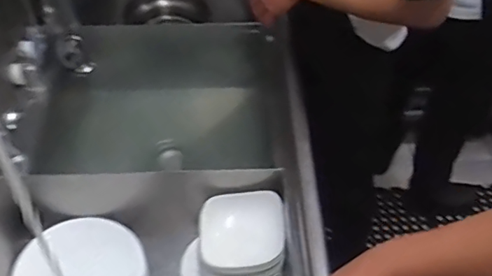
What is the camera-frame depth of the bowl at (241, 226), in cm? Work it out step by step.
Edge pixels: (198, 230), (285, 230)
Physical span across the view ≈ 15.5 cm
Span in pixels = 285 − 198 = 87 px
Focal length ≈ 540 px
Depth = focal length × physical span / span in pixels = 540 × 15.5 / 87 = 96.2 cm
